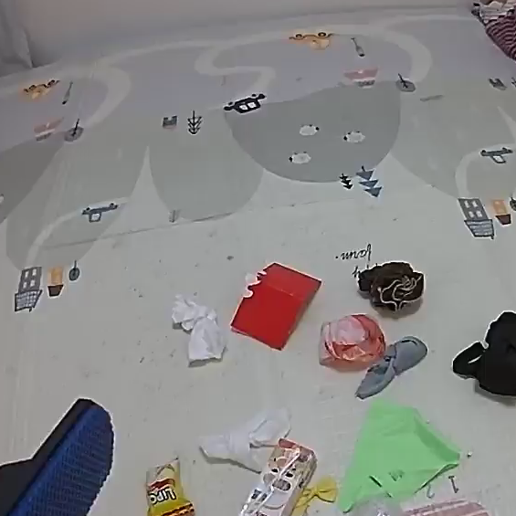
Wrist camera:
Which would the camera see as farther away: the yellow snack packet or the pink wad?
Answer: the pink wad
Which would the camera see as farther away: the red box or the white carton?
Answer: the red box
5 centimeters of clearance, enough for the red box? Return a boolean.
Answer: false
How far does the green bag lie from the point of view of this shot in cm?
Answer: ~71.0 centimeters
